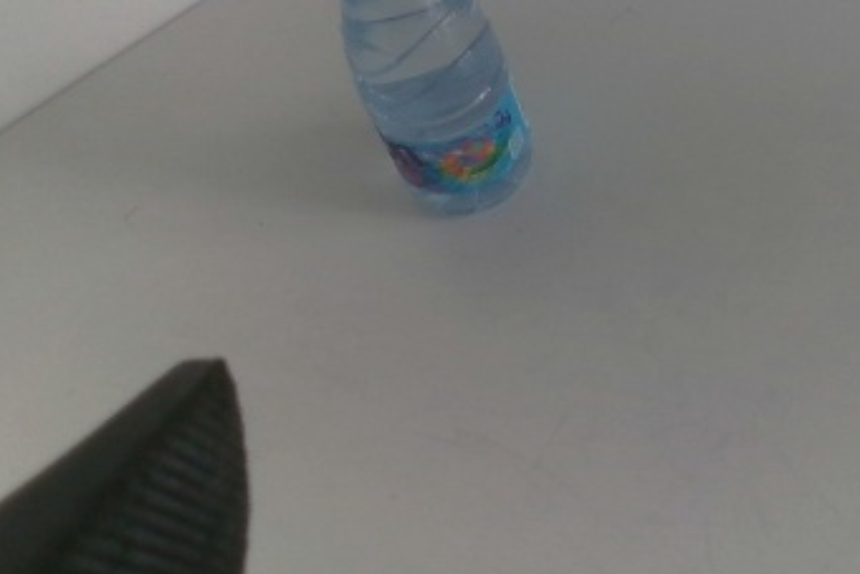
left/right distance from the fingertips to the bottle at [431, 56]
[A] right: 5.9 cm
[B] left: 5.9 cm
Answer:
[B] left: 5.9 cm
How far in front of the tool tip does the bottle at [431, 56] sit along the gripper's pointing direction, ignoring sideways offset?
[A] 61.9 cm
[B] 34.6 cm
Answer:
[B] 34.6 cm
